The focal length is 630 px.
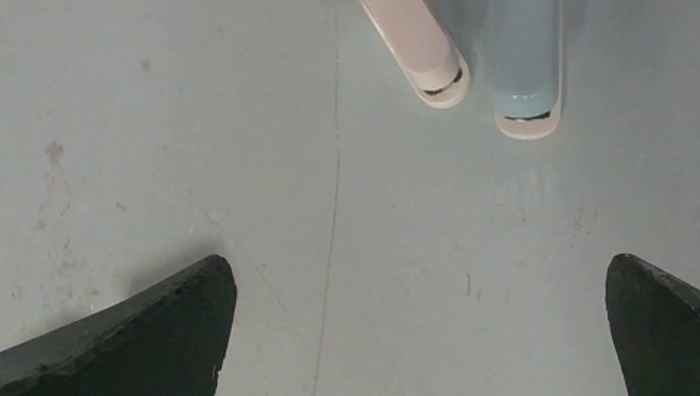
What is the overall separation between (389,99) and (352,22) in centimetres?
4.5

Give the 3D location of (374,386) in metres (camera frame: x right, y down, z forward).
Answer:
(0.012, 0.085, 0.287)

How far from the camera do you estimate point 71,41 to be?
37.5 cm

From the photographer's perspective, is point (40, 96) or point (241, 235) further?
point (40, 96)

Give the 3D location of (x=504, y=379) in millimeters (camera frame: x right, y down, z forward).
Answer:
(67, 78, 268)

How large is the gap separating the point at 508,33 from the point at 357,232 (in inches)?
4.55

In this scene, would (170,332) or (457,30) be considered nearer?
(170,332)

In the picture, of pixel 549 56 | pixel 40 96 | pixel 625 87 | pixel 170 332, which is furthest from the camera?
pixel 40 96

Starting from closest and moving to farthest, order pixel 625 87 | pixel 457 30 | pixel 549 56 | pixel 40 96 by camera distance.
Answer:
pixel 549 56 → pixel 625 87 → pixel 457 30 → pixel 40 96

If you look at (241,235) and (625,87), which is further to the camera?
(241,235)

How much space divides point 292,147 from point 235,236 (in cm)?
5.3

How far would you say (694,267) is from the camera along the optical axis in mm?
248

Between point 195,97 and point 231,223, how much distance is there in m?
0.07

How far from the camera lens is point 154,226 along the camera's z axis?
33.8cm

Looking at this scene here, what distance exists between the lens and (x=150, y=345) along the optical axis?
0.360 ft

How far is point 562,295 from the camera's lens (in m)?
0.27

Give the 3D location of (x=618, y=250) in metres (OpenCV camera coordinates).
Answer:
(0.115, 0.022, 0.259)

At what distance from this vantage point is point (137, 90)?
0.35m

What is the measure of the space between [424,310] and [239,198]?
10.9 centimetres

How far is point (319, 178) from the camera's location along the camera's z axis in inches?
12.26

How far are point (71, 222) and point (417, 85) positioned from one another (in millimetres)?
204

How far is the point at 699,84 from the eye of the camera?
25.8 cm

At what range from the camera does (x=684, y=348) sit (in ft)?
0.33
